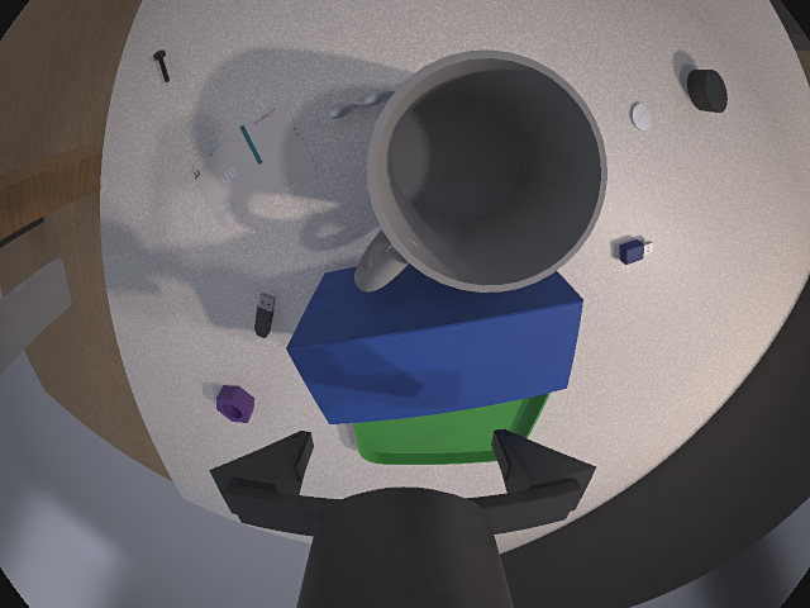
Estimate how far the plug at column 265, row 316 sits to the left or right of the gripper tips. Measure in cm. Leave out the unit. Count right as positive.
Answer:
-10.7
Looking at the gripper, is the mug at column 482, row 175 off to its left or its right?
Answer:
right
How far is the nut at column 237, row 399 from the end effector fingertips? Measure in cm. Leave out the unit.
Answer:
22.0
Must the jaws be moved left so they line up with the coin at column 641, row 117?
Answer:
no
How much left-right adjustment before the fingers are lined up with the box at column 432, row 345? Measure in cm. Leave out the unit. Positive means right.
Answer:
1.3
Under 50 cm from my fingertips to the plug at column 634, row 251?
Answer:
yes
